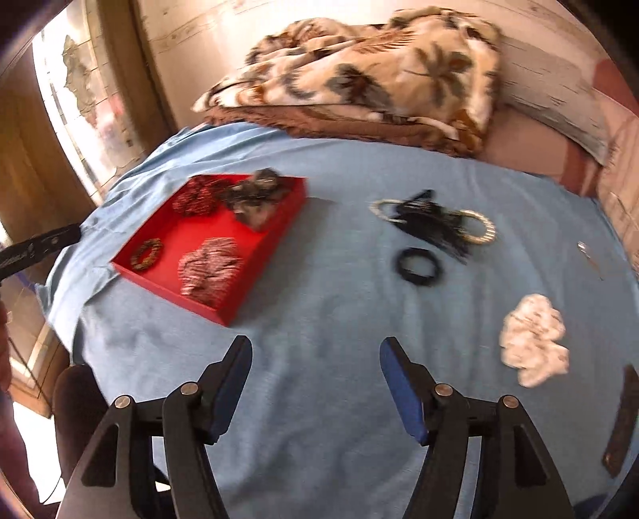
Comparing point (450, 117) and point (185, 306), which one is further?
point (450, 117)

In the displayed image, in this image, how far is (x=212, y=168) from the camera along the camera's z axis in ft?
1.596

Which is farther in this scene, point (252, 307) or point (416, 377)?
point (252, 307)

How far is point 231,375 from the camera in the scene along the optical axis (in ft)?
0.275

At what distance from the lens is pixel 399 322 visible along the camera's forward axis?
227 millimetres

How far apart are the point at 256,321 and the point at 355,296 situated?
10.6 cm

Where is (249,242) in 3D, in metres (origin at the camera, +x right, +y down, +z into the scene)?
(-0.086, -0.044, 0.313)

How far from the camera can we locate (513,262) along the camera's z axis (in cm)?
24.8

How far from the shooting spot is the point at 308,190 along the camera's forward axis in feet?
1.250

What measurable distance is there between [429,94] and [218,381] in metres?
0.568

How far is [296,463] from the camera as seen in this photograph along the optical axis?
15.3cm

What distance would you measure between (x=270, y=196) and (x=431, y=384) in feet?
0.989

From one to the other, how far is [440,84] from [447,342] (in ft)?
1.607

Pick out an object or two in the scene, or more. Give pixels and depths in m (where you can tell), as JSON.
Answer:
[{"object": "white scrunchie", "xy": [535, 339]}, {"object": "tray", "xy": [255, 259], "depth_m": 0.266}, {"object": "black hair tie", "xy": [419, 267]}]

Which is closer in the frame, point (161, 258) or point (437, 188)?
point (161, 258)

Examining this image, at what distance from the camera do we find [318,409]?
183 mm

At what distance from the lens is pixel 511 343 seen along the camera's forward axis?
0.177m

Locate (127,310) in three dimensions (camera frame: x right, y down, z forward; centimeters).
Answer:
(-25.9, 4.8, 26.3)
